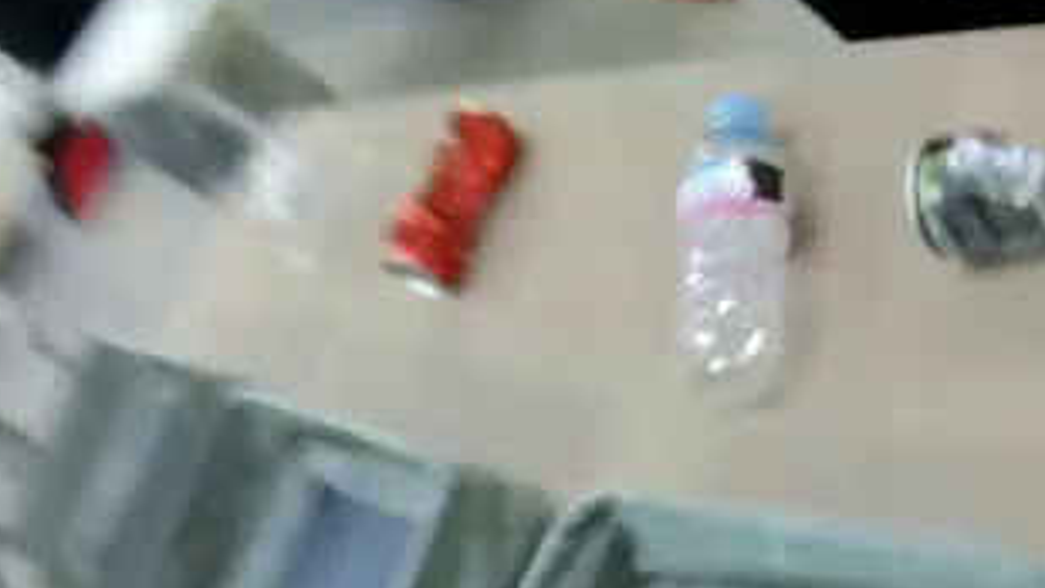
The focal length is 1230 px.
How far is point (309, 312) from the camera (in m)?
0.935
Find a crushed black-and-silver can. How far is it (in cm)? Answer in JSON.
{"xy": [995, 201], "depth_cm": 48.1}
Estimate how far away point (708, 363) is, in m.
0.557
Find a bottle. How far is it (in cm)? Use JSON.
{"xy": [732, 204], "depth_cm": 58.0}
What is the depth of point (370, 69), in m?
3.355
